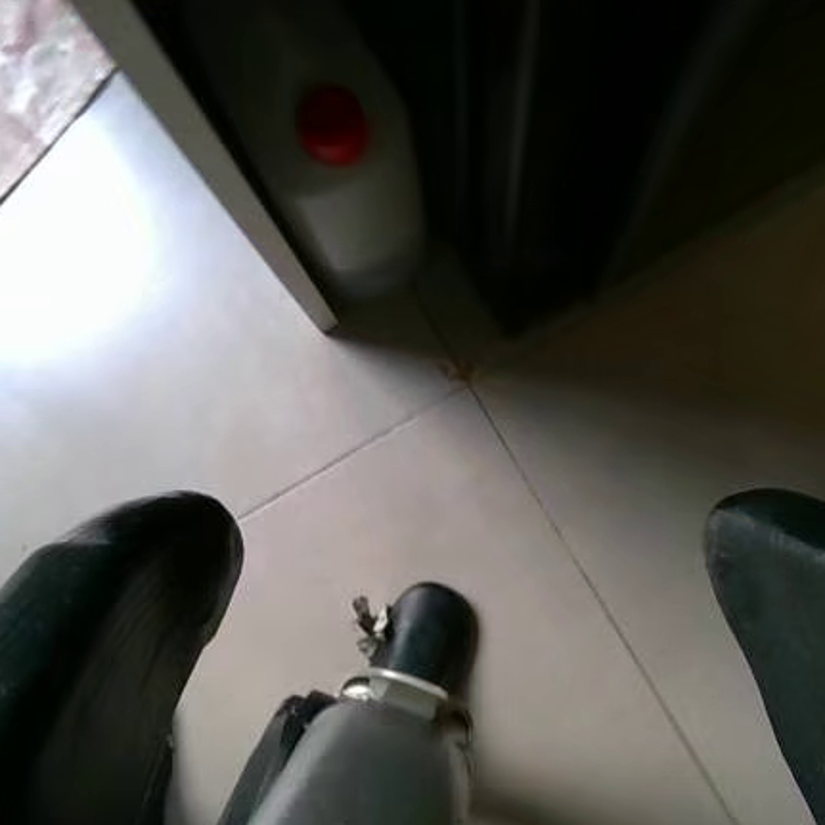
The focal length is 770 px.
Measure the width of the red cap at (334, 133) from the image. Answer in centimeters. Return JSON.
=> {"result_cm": 4.4}
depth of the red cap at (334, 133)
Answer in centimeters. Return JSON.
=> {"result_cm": 45.8}
